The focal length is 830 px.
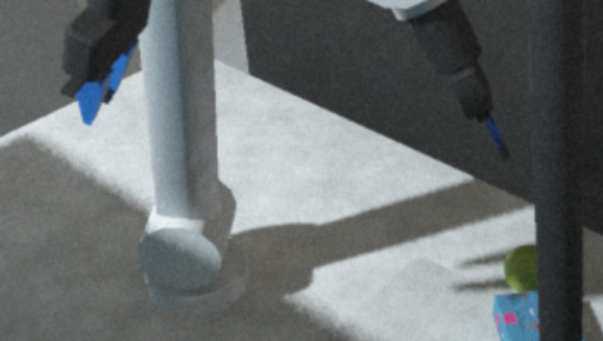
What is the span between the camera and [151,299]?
1096mm

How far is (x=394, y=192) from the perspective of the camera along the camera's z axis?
1250 mm

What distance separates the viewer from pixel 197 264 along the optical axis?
103.0cm

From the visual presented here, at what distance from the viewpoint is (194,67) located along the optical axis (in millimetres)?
895

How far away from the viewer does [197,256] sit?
1022 mm
